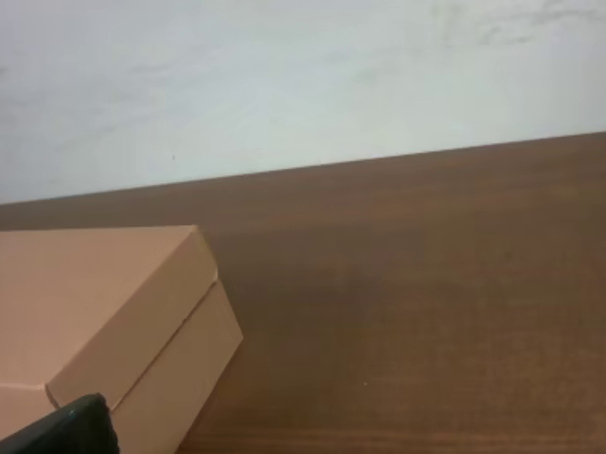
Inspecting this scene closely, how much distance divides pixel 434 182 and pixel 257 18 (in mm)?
261

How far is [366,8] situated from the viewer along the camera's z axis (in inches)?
21.43

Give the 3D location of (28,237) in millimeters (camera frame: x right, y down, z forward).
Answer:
(-188, 7, 387)

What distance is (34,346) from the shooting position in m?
0.27

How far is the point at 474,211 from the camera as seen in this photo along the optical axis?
0.47 m

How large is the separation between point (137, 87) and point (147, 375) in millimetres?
444

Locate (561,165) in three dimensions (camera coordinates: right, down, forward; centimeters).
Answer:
(26.4, -6.3, 50.4)

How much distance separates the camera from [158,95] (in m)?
0.65

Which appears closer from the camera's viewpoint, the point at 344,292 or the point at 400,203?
the point at 344,292

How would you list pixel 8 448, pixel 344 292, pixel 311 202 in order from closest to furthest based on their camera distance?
pixel 8 448
pixel 344 292
pixel 311 202

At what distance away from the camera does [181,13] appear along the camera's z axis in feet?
1.94

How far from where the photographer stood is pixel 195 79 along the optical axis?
62.8 cm

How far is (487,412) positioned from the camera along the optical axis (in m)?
0.28

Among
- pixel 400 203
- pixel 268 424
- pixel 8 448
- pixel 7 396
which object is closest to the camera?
pixel 8 448

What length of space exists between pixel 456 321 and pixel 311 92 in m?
0.35

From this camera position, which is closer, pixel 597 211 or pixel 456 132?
pixel 597 211

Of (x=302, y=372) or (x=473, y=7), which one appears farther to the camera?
(x=473, y=7)

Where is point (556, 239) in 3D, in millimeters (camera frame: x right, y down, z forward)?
(206, 10, 403)

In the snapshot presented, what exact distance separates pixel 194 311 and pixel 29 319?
8.9 cm

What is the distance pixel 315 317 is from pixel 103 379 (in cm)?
16.3

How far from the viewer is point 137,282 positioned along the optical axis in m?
0.30

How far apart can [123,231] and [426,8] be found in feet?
1.24

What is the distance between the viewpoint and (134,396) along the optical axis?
0.943 ft
